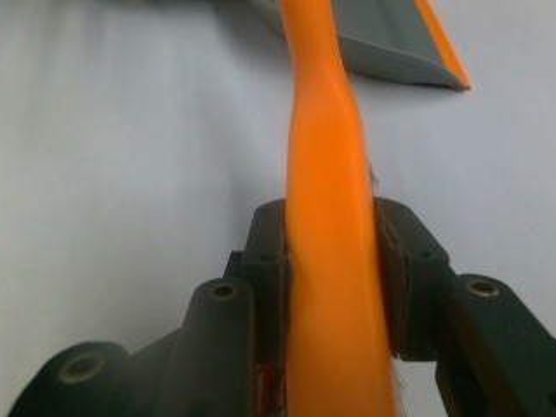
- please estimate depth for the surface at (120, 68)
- Approx. 0.216 m
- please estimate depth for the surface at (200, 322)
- Approx. 0.062 m
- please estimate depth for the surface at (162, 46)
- Approx. 0.229 m
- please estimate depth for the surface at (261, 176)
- Approx. 0.181 m
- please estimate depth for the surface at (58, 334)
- Approx. 0.137 m
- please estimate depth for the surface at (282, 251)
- Approx. 0.080 m
